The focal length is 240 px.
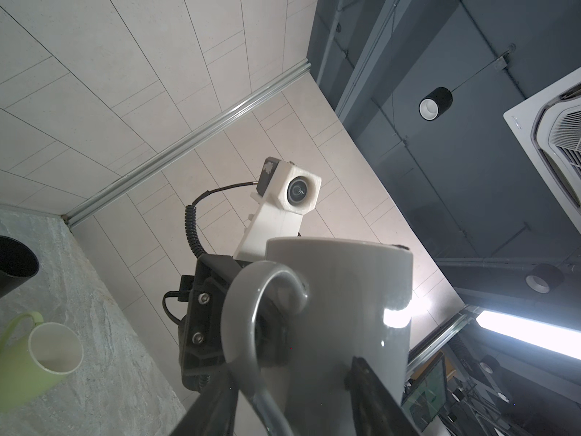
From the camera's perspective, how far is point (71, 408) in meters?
0.427

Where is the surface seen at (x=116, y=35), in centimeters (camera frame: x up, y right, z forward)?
(31.9, -32.5, 47.8)

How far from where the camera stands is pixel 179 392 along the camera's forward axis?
74.8 centimetres

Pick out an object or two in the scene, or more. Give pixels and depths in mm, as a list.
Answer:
- light green cup [24,366]: 325 mm
- handle [244,302]: 82 mm

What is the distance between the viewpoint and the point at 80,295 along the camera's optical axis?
0.613 metres

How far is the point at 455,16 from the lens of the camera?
204.2 centimetres

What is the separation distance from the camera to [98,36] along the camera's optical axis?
0.464 meters

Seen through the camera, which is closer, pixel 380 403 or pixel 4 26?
pixel 380 403

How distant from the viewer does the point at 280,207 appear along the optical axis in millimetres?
191

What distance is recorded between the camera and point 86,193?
768 mm

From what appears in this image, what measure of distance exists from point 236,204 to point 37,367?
0.612 m

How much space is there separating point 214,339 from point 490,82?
2776mm

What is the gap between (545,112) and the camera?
1239 millimetres

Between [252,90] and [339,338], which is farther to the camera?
[252,90]

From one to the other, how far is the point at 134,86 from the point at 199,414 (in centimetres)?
70.3

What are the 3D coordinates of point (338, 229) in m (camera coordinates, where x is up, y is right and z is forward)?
(-0.042, 0.173, 0.878)

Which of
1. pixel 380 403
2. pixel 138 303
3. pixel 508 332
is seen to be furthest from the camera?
pixel 138 303

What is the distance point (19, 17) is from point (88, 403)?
62.3 centimetres
